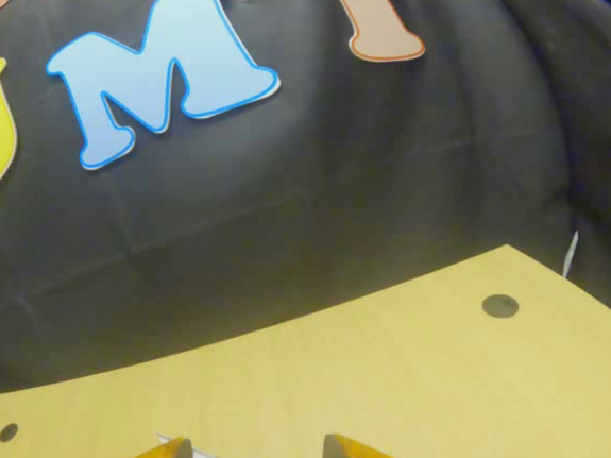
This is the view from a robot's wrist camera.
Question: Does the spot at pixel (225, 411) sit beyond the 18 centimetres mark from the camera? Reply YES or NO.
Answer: YES.

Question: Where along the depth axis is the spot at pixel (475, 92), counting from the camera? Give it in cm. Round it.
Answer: 57

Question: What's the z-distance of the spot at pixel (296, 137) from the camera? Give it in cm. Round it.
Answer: 51

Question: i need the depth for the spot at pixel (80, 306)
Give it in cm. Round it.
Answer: 51

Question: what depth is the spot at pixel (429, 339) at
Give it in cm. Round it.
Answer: 42

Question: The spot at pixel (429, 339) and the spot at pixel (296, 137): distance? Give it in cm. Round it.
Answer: 38

